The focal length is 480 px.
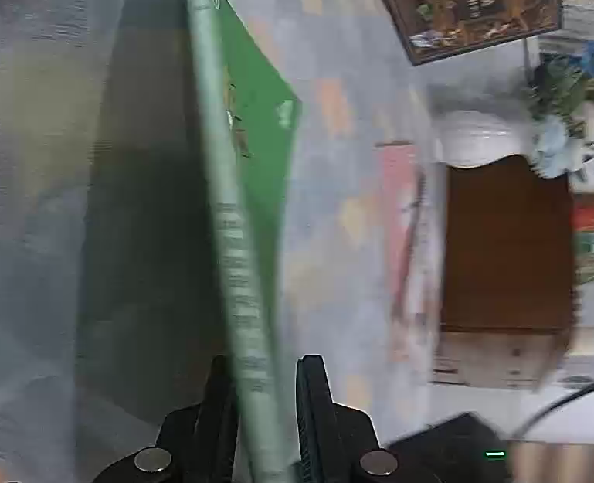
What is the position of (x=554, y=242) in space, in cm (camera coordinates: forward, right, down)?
(73.3, 44.2, 0.0)

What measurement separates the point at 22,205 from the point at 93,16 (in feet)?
0.244

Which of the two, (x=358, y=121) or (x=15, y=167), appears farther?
(x=358, y=121)

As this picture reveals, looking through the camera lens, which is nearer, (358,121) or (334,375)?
(334,375)

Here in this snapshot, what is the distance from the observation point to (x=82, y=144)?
148 millimetres

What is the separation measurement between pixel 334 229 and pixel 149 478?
28.1 cm

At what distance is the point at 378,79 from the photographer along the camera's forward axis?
1.521 ft

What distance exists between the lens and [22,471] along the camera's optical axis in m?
0.120

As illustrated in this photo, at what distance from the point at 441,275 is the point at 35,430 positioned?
74.0 centimetres

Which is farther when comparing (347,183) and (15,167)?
(347,183)

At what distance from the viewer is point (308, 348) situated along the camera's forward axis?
30.3cm

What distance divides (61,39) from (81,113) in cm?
2.7

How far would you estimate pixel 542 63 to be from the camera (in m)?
0.646

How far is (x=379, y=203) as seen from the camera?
1.439 feet

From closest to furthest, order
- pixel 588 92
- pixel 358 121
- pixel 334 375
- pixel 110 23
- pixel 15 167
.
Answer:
pixel 15 167 → pixel 110 23 → pixel 334 375 → pixel 358 121 → pixel 588 92

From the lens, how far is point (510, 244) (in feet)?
2.513

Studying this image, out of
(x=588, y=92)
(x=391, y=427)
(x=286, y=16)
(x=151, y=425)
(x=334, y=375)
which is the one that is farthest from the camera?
(x=588, y=92)

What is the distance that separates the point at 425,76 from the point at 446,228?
0.268 m

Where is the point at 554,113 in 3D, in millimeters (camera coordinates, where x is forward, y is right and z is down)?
(640, 400, -197)

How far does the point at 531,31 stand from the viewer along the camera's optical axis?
0.549m

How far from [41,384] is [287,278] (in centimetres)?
16.8

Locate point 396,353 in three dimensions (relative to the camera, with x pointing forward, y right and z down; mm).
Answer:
(495, 108, 120)

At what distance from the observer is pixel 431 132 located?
0.726m
